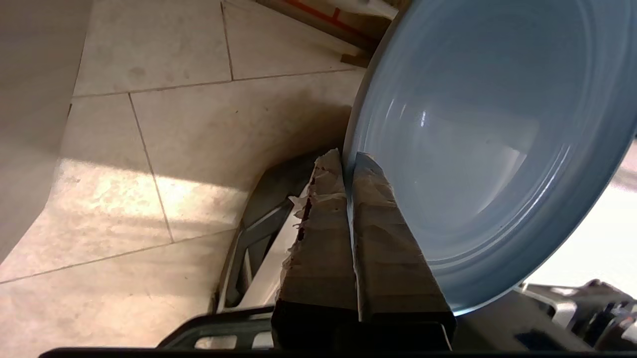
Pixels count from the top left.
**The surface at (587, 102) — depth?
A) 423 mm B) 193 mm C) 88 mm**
B)

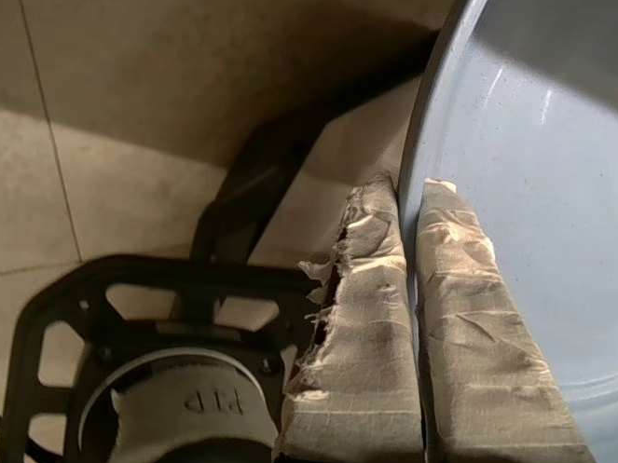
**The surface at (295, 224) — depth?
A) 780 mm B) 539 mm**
B)

